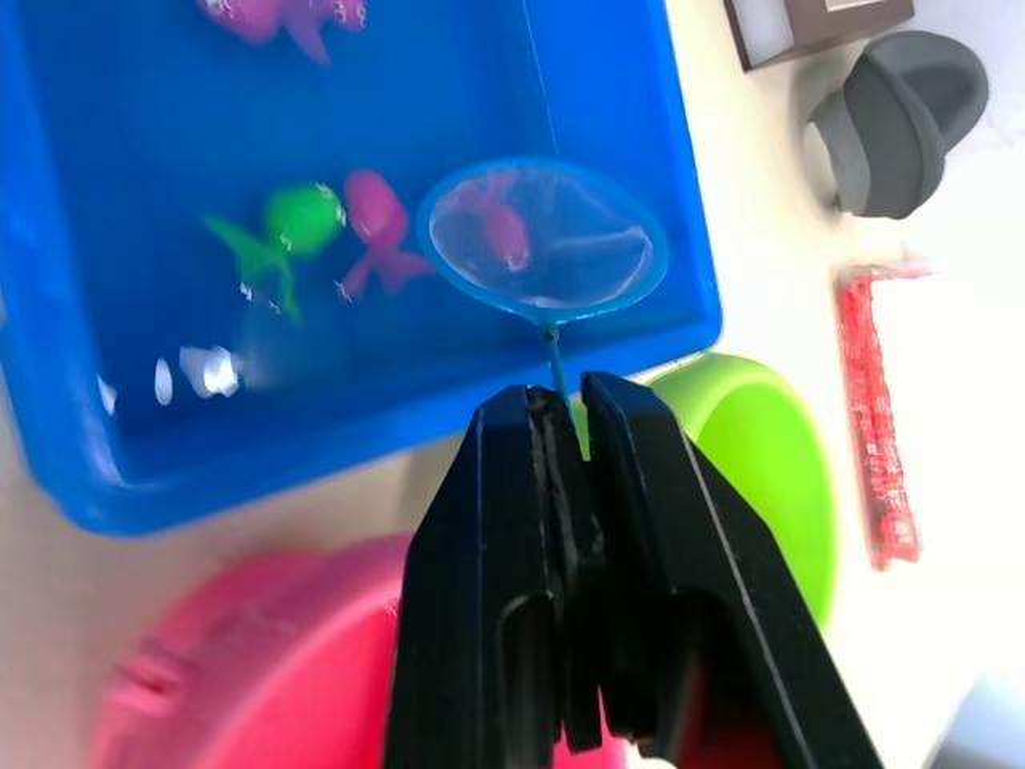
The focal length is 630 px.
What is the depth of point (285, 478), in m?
0.133
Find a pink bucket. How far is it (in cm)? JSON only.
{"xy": [265, 672], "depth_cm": 11.0}
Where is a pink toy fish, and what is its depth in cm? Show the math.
Location: (378, 217)
Opposite edges: (344, 192), (394, 294)
Size in the image = sqrt((394 - 344)**2 + (294 - 192)**2) = 114 px
True size ~ 3.5 cm
Depth = focal length * true size / size in the image = 630 * 3.5 / 114 = 19.3 cm
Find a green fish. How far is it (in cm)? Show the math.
Location: (305, 217)
Opposite edges: (239, 276), (343, 210)
Size in the image = sqrt((343 - 239)**2 + (276 - 210)**2) = 123 px
True size ~ 3.6 cm
Depth = focal length * true size / size in the image = 630 * 3.6 / 123 = 18.4 cm
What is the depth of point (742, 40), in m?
0.377
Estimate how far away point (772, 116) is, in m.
0.407
